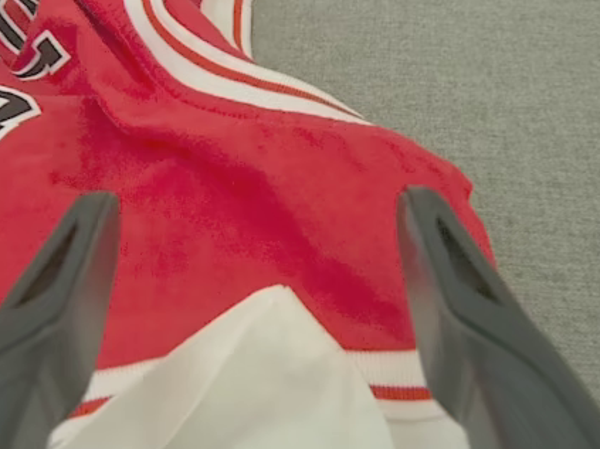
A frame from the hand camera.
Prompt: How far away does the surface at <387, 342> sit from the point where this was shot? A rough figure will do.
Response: 0.18 m

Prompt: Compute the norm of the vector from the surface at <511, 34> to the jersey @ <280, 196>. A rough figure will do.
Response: 0.14 m

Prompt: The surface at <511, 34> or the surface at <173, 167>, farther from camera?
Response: the surface at <511, 34>

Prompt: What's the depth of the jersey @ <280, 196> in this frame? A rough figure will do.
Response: 0.19 m

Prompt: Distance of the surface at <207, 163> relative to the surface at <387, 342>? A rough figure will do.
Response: 0.07 m

